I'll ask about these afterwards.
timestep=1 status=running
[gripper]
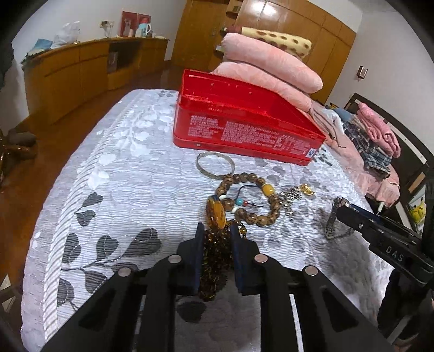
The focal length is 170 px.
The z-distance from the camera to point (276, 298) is 2 inches.
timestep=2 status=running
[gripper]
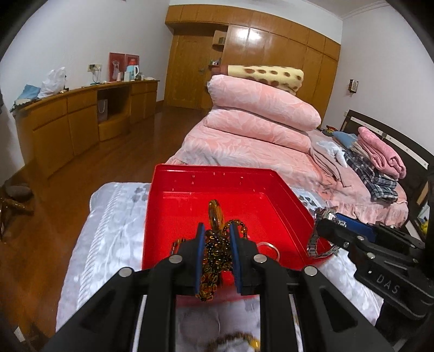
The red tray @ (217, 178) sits 13 inches from the camera.
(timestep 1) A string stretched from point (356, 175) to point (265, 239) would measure 44 inches.
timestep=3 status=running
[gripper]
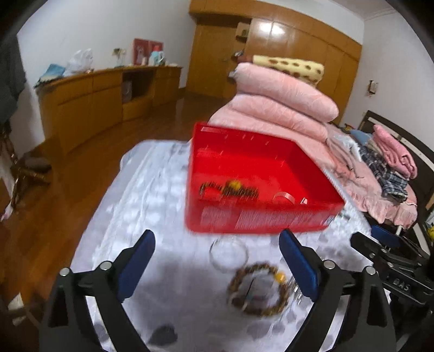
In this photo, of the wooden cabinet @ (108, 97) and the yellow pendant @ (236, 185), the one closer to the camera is the yellow pendant.
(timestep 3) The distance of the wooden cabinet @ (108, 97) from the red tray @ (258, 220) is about 65 inches.
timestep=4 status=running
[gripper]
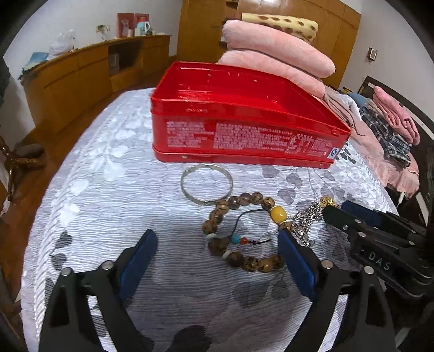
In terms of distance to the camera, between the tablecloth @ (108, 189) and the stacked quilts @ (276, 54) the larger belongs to the stacked quilts.
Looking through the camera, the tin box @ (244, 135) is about 6 inches away.
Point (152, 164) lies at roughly 6 inches from the camera.
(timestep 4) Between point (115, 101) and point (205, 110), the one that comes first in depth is point (205, 110).
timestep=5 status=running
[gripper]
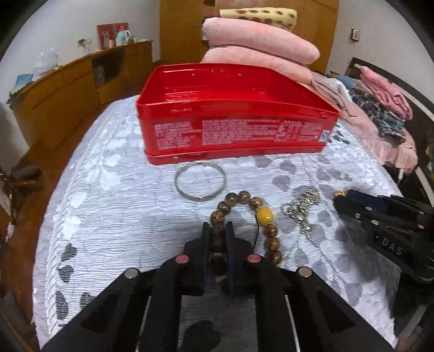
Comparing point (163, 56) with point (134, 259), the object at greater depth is point (163, 56).
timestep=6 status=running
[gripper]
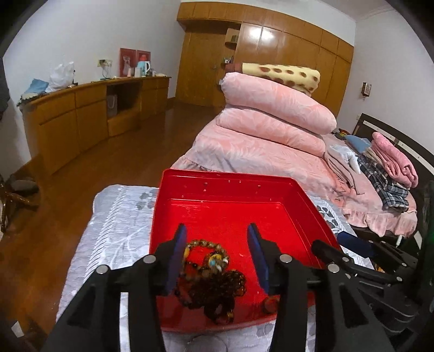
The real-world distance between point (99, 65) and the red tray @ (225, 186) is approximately 84 inches.
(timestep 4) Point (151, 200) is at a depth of 5 inches.
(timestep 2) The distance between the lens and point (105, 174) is 42 inches.
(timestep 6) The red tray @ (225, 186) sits 12 inches from the camera.
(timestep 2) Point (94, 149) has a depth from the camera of 51 inches.
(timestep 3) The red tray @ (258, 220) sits 8 inches from the camera.
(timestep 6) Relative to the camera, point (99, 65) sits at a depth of 46 inches.
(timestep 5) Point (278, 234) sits 5 inches from the camera.
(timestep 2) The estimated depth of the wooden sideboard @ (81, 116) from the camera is 40 inches.
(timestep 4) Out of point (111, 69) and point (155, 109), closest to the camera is point (155, 109).
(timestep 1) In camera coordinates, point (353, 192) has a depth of 11 inches.
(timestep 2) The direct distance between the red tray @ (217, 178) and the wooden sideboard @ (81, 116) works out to 58 inches.
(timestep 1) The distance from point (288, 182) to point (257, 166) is 2 inches.
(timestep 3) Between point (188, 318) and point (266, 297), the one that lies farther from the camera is point (266, 297).
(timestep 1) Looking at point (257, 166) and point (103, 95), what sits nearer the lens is point (257, 166).
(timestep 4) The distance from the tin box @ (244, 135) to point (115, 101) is 11 inches.
